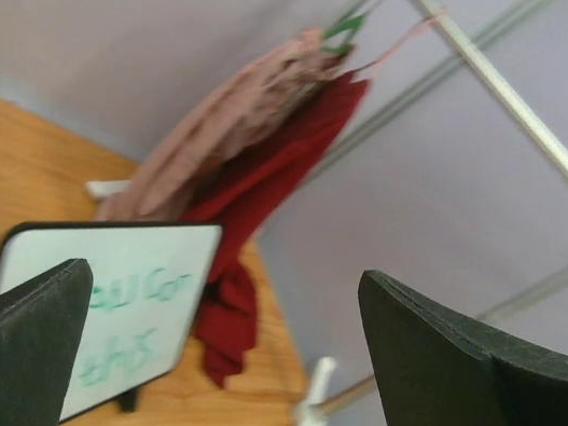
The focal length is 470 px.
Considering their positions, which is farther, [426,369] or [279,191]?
[279,191]

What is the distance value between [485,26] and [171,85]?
628 millimetres

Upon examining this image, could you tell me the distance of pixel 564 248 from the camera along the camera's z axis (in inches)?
31.84

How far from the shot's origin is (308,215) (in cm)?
110.7

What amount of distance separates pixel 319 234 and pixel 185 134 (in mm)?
555

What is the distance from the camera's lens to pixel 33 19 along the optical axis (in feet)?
2.037

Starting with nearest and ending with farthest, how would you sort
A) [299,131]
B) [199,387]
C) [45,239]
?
[45,239] < [299,131] < [199,387]

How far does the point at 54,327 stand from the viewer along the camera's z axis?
0.113 metres

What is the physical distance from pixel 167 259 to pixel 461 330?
42.1cm

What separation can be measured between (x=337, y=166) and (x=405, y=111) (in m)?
0.187

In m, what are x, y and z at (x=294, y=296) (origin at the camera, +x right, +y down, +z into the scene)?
(0.022, 0.187, 1.057)

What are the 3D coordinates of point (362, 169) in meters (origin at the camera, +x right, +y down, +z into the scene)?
(0.171, -0.095, 1.067)

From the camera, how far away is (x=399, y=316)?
0.121 m

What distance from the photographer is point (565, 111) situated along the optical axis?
2.818 feet

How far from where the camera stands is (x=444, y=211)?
3.068 ft

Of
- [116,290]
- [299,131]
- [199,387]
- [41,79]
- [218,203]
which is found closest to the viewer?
[116,290]

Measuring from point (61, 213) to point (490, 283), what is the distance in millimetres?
717

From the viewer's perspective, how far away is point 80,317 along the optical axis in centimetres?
13.4

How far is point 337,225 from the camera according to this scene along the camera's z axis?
1.057m

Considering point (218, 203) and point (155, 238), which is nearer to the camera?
point (155, 238)

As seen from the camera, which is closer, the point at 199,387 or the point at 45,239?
the point at 45,239

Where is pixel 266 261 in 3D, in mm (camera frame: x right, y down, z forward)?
(-44, 117, 1127)

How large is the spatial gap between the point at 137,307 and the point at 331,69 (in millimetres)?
518
